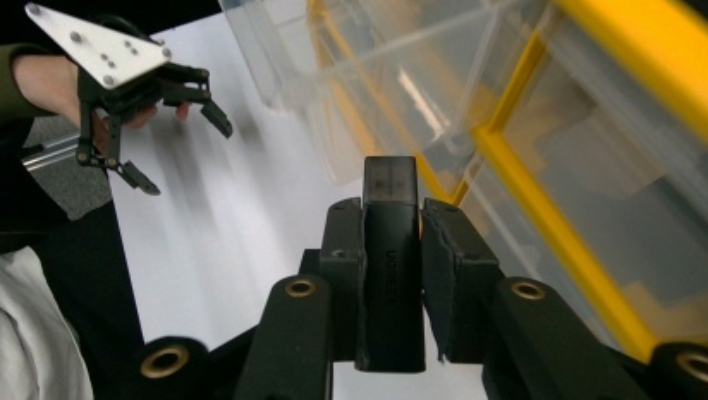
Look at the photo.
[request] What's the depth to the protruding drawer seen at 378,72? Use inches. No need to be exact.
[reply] 5 in
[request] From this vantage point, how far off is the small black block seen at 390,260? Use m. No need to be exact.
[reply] 0.09 m
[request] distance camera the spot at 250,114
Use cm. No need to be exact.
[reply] 47 cm
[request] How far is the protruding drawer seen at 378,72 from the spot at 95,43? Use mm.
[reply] 279 mm
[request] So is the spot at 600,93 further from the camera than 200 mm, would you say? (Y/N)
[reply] N
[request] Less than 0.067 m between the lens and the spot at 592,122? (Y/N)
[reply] N
